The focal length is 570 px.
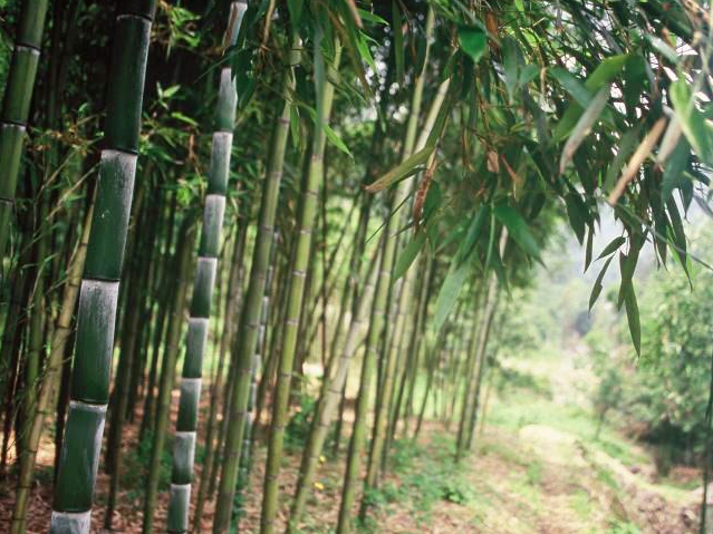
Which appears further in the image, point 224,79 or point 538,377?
point 538,377

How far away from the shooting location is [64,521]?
1186mm

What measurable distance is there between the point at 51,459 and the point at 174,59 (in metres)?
2.56

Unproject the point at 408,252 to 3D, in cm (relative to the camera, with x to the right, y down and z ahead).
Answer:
(11, -3, 119)

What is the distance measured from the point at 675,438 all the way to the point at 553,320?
1589cm

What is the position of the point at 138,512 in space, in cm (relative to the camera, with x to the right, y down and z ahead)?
(-121, 137, 330)

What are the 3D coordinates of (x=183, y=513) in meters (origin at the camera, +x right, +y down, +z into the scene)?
(-0.64, 0.91, 2.16)

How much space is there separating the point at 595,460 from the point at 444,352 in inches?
105

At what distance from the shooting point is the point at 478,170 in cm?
116

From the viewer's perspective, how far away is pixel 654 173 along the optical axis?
1.09m

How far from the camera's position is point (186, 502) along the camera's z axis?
2177 mm

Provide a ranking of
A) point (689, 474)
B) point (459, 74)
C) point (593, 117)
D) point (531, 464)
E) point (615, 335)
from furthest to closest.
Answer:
point (615, 335)
point (689, 474)
point (531, 464)
point (459, 74)
point (593, 117)

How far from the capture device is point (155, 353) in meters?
3.92

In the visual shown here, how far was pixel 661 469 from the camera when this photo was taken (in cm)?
1028

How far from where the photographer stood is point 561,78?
860mm

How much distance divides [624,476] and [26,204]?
7.82 metres

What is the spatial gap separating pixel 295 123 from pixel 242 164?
75.5 inches

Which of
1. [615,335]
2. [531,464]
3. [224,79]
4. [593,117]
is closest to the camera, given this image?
[593,117]

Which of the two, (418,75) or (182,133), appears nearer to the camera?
(418,75)

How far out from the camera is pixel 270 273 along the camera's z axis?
4.37 metres

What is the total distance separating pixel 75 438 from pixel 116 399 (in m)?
2.13

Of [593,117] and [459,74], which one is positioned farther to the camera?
[459,74]

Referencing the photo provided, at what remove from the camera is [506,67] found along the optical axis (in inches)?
36.2
